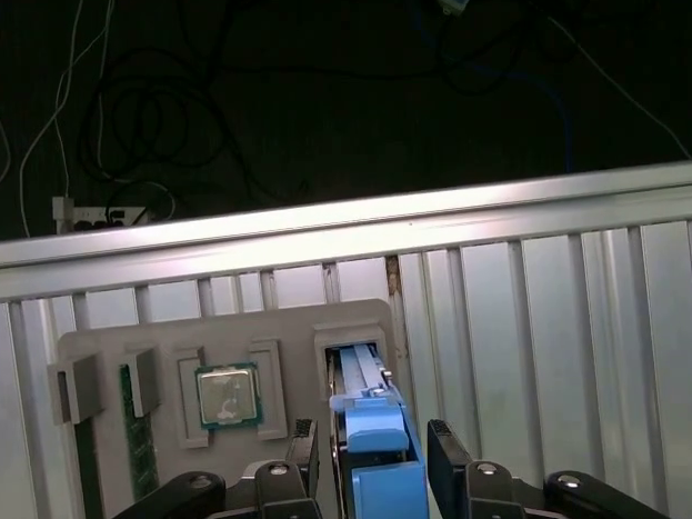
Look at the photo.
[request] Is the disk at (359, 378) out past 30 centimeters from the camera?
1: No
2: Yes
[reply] 1
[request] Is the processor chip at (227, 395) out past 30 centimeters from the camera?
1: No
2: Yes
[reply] 1
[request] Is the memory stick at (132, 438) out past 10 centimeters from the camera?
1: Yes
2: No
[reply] 1
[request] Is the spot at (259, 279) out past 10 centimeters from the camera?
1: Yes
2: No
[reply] 1
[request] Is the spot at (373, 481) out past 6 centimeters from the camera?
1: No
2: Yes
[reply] 2
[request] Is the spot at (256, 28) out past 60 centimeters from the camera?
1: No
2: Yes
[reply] 2
